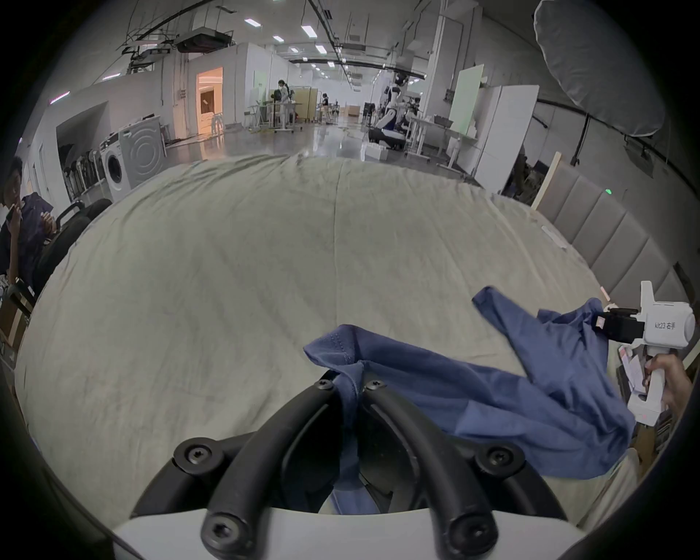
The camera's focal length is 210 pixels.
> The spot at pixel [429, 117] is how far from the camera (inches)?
113.5 inches
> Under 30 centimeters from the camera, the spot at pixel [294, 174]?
no
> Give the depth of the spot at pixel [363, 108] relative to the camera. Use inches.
199.6 inches
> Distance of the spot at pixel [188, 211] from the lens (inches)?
14.4 inches
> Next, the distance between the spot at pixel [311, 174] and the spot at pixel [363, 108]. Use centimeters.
685.2 centimeters
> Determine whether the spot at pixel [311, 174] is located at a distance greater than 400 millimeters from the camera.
yes
